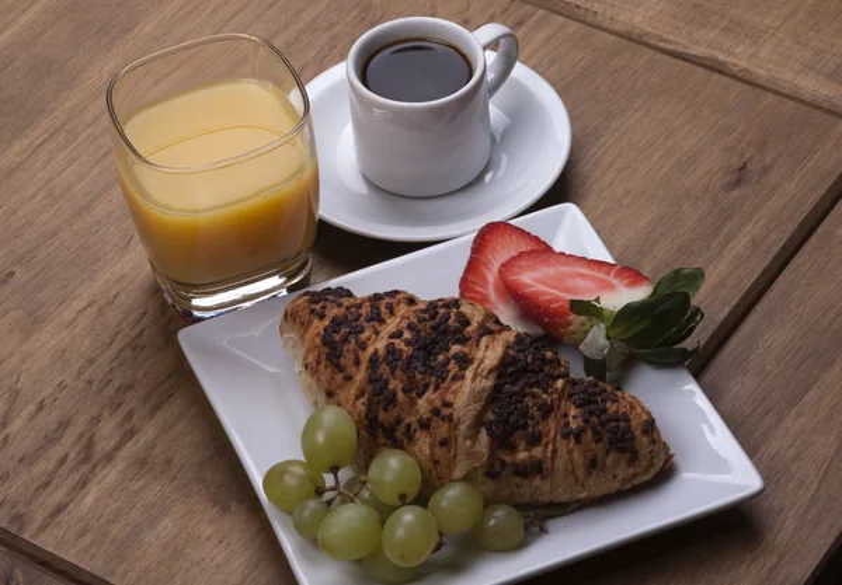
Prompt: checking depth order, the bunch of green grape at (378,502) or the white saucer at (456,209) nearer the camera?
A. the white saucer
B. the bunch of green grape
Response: B. the bunch of green grape

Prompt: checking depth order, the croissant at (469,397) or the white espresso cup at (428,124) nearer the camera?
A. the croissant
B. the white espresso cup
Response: A. the croissant

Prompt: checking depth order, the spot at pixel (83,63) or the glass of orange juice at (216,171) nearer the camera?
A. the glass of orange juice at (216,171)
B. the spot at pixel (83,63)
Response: A. the glass of orange juice at (216,171)

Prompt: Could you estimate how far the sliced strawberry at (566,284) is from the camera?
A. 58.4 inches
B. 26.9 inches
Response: B. 26.9 inches

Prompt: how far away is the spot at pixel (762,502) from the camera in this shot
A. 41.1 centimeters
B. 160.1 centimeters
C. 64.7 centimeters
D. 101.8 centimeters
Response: C. 64.7 centimeters

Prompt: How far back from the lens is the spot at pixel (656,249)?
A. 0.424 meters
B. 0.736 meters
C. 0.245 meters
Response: B. 0.736 meters

